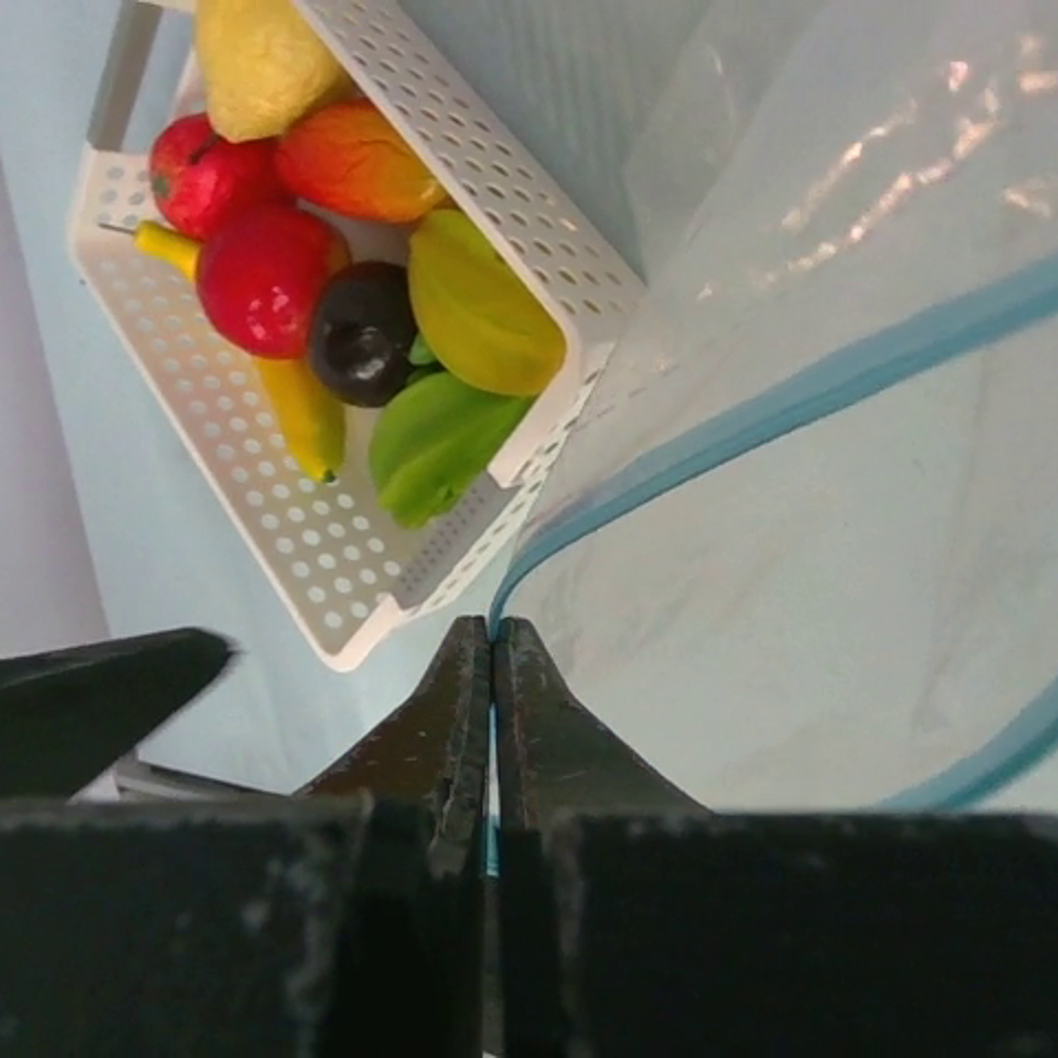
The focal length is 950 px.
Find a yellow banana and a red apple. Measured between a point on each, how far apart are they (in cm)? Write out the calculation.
Yellow banana: pixel (314, 424), depth ≈ 46.5 cm
Red apple: pixel (274, 254), depth ≈ 42.9 cm
Difference in the image plane ≈ 7.4 cm
Depth difference = 46.5 - 42.9 = 3.6 cm
Straight-line distance = √(difference in the image plane² + depth difference²) = √(7.4² + 3.6²) = 8.2 cm
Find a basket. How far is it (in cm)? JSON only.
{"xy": [201, 380], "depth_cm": 49.3}
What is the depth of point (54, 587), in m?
0.78
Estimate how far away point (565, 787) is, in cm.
8.2
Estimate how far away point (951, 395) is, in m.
0.31
